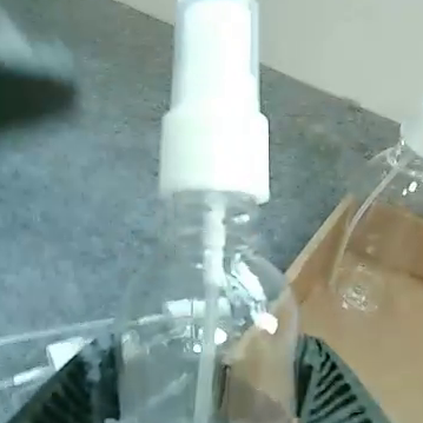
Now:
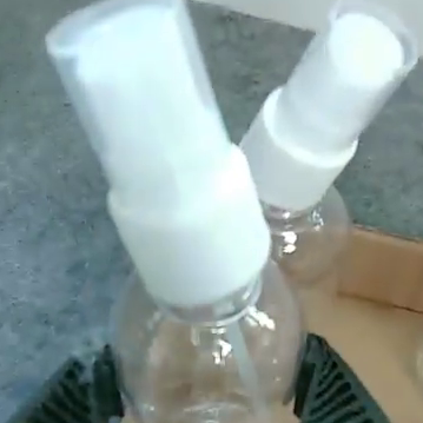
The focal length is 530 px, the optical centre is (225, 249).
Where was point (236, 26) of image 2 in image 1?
[362, 115]
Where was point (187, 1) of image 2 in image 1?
[330, 95]
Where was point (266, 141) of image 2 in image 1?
[422, 117]
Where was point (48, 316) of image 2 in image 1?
hidden
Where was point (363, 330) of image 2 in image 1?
out of view
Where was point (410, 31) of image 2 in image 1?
out of view
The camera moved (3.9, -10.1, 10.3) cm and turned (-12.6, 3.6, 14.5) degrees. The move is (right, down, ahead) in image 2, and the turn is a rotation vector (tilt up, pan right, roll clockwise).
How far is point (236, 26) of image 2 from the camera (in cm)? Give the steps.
Match in image 1: (362, 115)
Lens distortion: small
Without the rotation = (362, 115) rotated by (12.6, -3.6, -14.5) degrees = (282, -44)
Disparity in y = -44 - 26 = -70 px
Pixels from centre = -44 - 249 = -293 px
Depth = (focal length * move down - pixels from centre * move ahead) / disparity = (530 * (-10.1) - (-293) * 10.3) / (-70) = (-5353 - (-3017.9)) / (-70) = -2335.1 / (-70) = 33.4 cm
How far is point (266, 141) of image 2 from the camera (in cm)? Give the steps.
Match in image 1: (422, 117)
Lens distortion: small
Without the rotation = (422, 117) rotated by (12.6, -3.6, -14.5) degrees = (344, -57)
Disparity in y = -57 - 141 = -198 px
Pixels from centre = -57 - 249 = -306 px
Depth = (focal length * move down - pixels from centre * move ahead) / disparity = (530 * (-10.1) - (-306) * 10.3) / (-198) = (-5353 - (-3151.8)) / (-198) = -2201.2 / (-198) = 11.1 cm
